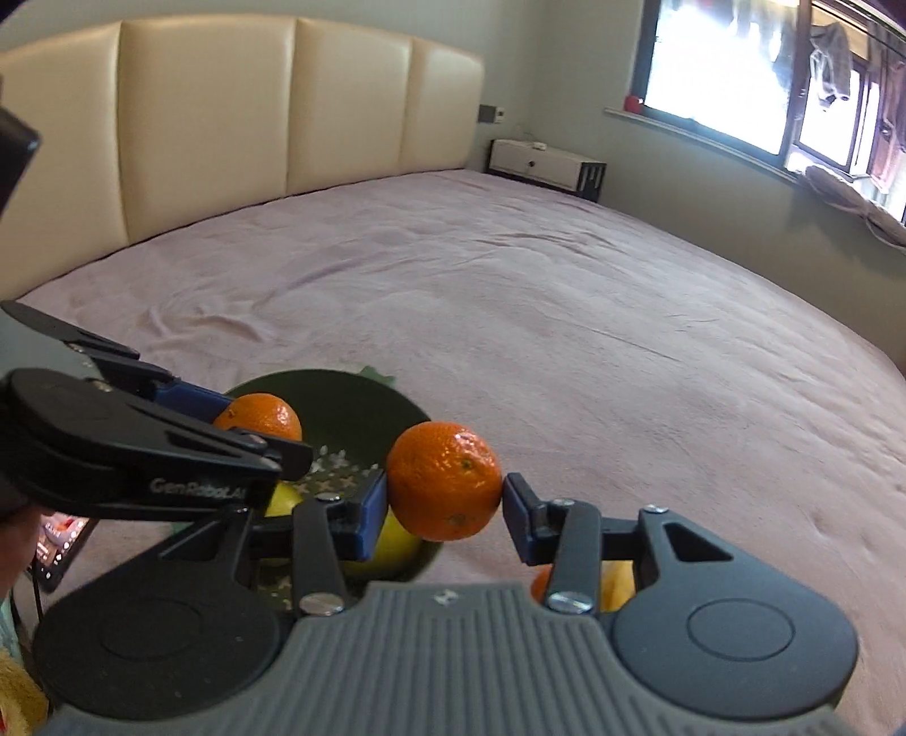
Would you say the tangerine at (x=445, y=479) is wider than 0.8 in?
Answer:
Yes
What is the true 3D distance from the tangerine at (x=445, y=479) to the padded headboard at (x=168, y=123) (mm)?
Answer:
roughly 991 mm
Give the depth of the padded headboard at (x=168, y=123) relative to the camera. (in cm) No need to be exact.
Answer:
I'd say 64 cm.
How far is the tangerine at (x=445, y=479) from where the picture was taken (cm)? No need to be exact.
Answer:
The camera is 13 cm from the tangerine at (x=445, y=479).
